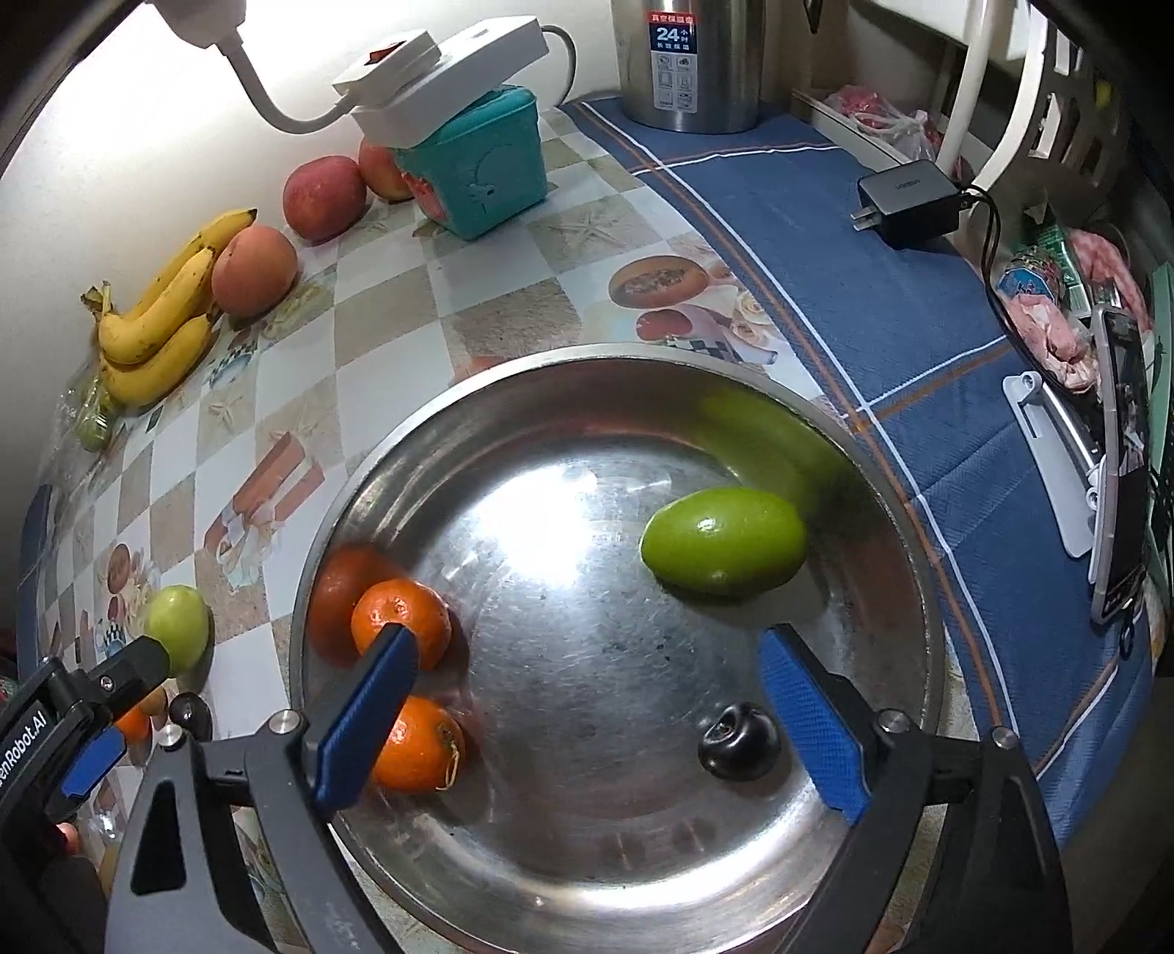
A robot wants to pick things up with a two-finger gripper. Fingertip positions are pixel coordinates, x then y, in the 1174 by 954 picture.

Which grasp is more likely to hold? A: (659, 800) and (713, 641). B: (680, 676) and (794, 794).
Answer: B

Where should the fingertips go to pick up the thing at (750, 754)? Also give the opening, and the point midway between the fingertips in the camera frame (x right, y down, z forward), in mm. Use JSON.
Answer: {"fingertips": [[688, 791], [784, 691]], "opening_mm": 50, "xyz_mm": [55, 85, 138]}

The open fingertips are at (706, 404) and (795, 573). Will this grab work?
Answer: No

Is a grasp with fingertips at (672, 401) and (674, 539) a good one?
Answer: No

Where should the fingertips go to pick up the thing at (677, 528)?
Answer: [[715, 630], [718, 476]]

